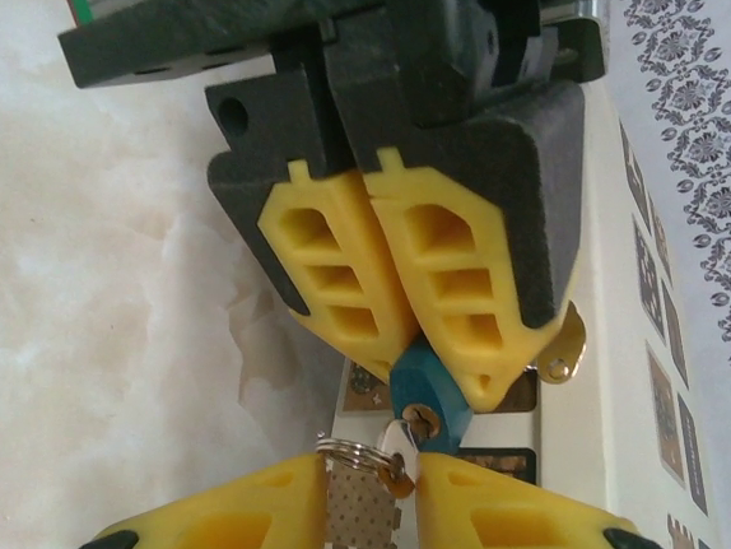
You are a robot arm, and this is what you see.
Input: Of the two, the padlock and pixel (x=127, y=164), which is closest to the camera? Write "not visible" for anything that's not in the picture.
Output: The padlock.
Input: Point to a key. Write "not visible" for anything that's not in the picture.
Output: (x=401, y=454)
